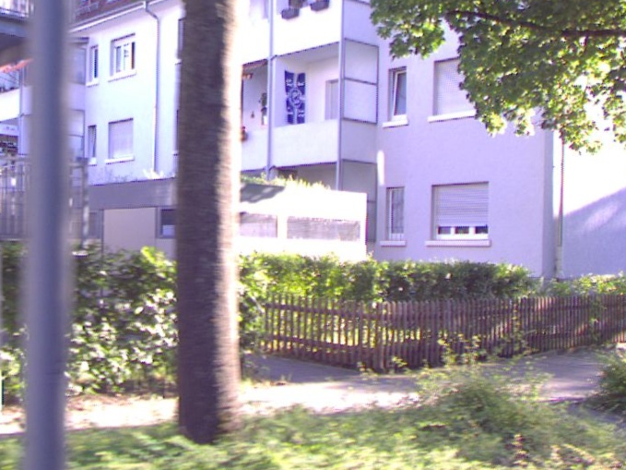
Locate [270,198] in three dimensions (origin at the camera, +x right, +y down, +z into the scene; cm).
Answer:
(-74, -60, 1553)

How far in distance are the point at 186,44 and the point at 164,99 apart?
28433 mm

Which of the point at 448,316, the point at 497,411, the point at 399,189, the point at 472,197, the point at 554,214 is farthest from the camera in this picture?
the point at 399,189

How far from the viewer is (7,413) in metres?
7.46

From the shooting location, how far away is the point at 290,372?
1075cm

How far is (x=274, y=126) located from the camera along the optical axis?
26.2 m

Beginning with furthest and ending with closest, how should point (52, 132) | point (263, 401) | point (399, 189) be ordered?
point (399, 189) → point (263, 401) → point (52, 132)

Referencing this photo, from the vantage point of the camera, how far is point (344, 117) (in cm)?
2454

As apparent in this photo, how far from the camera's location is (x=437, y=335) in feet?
40.7

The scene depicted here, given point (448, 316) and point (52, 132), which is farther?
point (448, 316)

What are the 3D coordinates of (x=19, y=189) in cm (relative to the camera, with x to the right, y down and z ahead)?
(-448, -68, 1352)

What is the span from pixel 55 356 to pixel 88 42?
6.46m

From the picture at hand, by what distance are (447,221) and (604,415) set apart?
15.2 m

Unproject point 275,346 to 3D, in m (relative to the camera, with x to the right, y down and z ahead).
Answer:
(-0.55, 1.48, 12.70)

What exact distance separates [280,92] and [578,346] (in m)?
13.6

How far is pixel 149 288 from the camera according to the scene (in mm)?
9042

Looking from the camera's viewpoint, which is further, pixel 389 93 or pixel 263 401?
pixel 389 93

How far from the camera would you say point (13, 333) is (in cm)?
792

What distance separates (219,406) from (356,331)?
12.1 feet

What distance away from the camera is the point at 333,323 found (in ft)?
39.5

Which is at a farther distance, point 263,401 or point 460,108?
point 460,108

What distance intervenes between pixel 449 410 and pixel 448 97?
58.3ft

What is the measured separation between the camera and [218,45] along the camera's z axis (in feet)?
14.4
